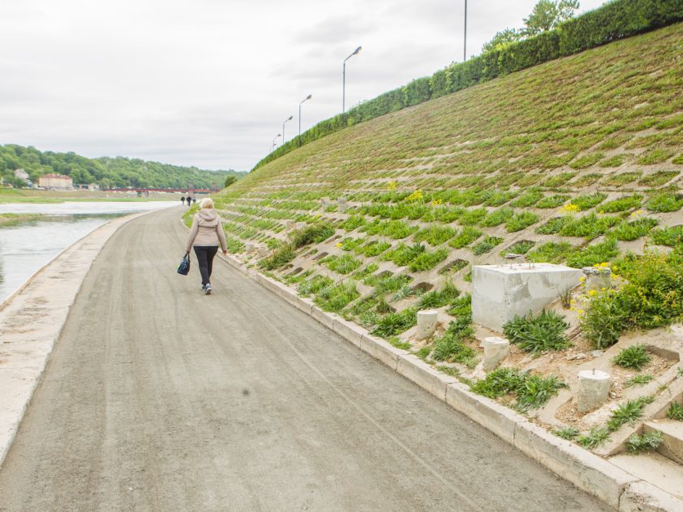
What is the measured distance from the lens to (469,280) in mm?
8213

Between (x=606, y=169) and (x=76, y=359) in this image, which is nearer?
(x=76, y=359)

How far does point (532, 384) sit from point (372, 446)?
1.65 meters

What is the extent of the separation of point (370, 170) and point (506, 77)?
912cm

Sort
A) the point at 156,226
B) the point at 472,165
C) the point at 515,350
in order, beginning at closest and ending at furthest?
the point at 515,350
the point at 472,165
the point at 156,226

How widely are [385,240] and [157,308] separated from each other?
16.2ft

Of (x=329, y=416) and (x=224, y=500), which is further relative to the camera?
(x=329, y=416)

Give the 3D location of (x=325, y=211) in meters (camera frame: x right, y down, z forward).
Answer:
(-0.53, -1.46, 17.76)

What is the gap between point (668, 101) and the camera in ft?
39.1

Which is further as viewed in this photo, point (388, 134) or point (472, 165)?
point (388, 134)

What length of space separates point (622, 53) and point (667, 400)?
17.2 meters

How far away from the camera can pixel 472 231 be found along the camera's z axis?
31.9 feet

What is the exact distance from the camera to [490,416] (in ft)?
16.3

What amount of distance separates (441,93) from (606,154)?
72.8 feet

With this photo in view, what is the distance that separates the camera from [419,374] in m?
6.19

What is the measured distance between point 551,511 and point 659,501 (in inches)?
26.4

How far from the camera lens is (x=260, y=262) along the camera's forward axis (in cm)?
1476

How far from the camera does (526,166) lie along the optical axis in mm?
12430

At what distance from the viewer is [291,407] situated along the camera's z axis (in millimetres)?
5505

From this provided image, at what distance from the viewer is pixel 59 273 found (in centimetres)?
1432

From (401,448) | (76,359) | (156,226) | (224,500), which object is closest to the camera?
(224,500)

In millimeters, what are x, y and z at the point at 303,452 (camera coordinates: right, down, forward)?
(-320, 1645, 4538)

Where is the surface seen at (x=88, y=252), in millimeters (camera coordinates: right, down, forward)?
(-9061, -134, 19686)
